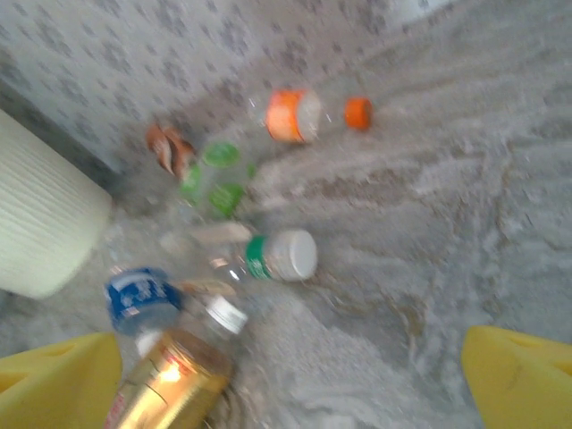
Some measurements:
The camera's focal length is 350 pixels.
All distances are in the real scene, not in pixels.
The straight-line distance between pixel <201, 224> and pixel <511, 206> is 29 cm.
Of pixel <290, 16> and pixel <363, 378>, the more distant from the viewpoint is pixel <290, 16>.
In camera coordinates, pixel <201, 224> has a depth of 39 cm.
